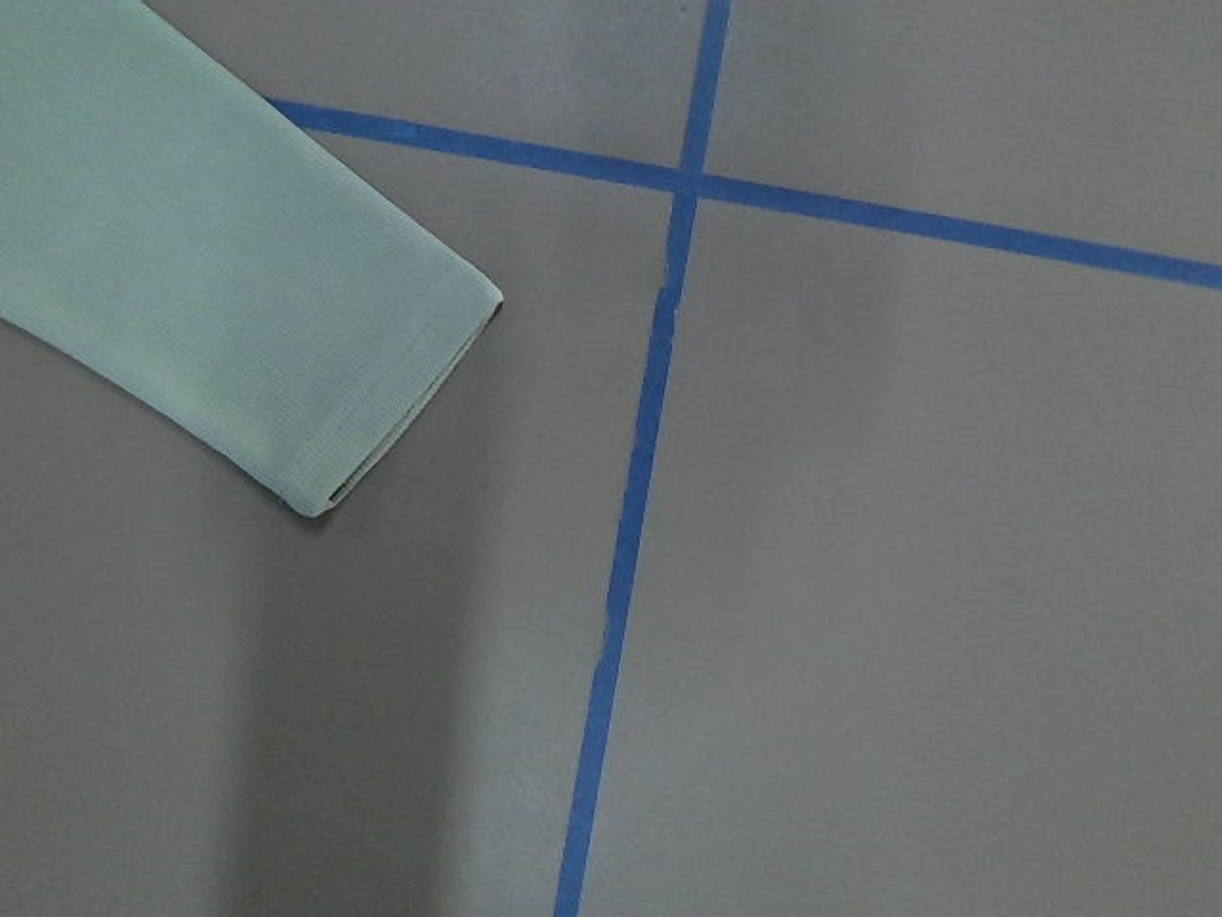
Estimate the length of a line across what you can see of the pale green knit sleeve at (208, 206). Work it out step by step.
Physical size ≈ 13.0 cm
Edges: (85, 363), (281, 116)
Size in pixels = √((281 - 85)² + (363 - 116)²) = 315 px
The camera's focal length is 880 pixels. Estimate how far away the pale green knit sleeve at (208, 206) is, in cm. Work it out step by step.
Depth = focal length · physical size / size in pixels = 880 · 13.0 / 315 = 36.3 cm
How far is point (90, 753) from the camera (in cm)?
36.3
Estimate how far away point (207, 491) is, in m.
0.36
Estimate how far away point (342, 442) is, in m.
0.36
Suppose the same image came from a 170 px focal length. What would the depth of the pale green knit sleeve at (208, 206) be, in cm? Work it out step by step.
Depth = focal length · physical size / size in pixels = 170 · 13.0 / 315 = 7.0 cm
